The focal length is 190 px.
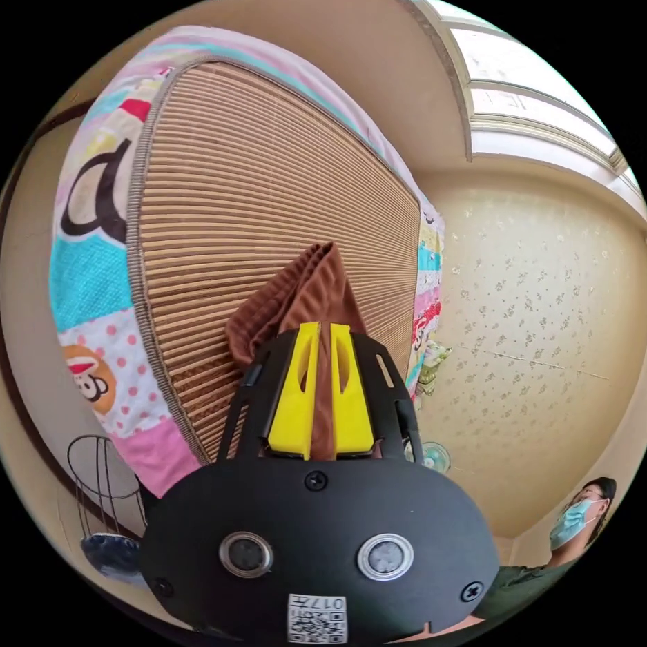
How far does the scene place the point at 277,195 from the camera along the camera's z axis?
20.1cm

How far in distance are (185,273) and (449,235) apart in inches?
58.30

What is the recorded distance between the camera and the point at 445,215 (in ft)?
3.519

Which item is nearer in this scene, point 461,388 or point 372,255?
point 372,255

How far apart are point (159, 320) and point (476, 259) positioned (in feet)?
5.033

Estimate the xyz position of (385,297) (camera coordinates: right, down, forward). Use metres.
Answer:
(0.166, -0.071, 0.504)

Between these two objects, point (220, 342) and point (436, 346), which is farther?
point (436, 346)

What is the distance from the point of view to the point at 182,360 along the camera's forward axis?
153 mm

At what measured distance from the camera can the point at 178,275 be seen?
137 mm

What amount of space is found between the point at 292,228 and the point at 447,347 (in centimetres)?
144.5

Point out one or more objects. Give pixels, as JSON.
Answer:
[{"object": "patchwork quilt", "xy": [94, 294]}, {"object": "pants", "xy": [304, 302]}, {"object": "person", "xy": [576, 526]}]

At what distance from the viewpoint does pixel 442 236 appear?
1.062 m

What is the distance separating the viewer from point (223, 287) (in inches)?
6.88

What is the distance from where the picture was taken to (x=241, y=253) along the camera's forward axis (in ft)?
0.602

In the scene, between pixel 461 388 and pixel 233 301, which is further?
pixel 461 388

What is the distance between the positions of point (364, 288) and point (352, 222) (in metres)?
0.135

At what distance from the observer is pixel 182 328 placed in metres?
0.148

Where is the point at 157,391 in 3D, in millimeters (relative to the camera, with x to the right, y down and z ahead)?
(-154, 62, 133)
